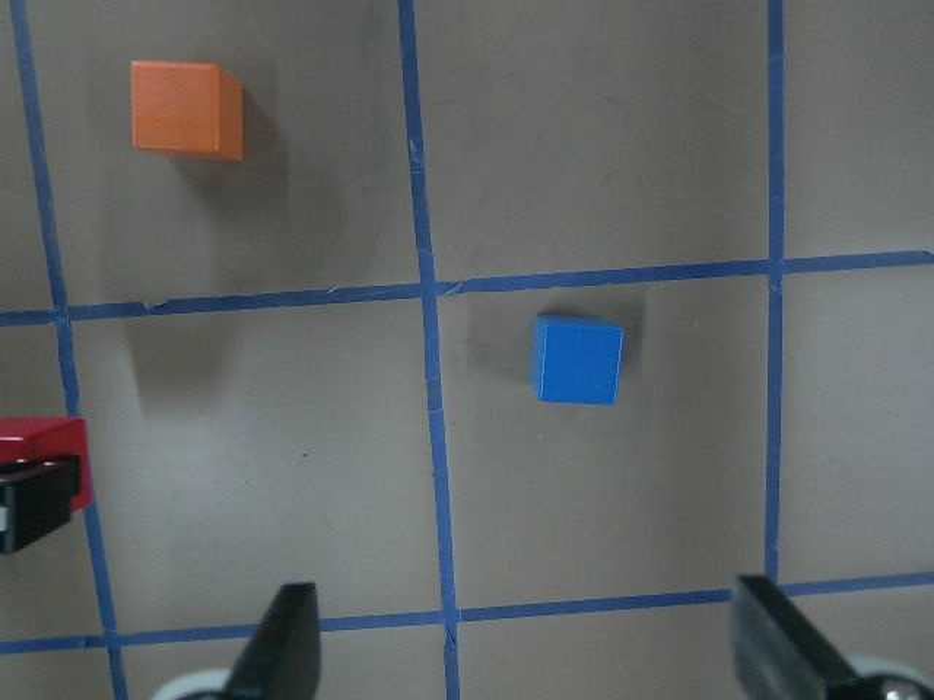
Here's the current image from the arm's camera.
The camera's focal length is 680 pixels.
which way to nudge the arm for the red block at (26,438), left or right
left
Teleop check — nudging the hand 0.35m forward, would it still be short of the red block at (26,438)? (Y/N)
N
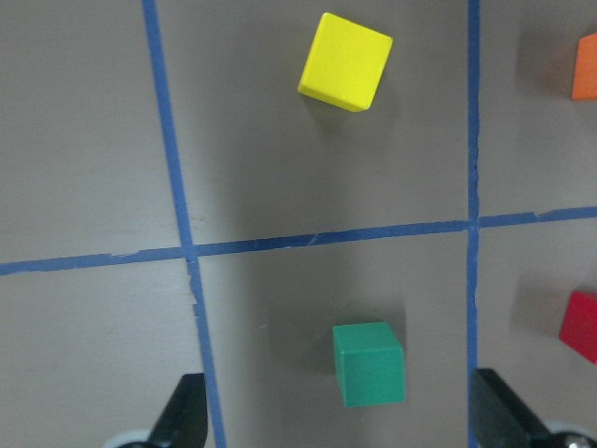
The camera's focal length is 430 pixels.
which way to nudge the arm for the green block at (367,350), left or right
right
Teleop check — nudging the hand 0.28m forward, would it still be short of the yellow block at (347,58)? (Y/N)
N
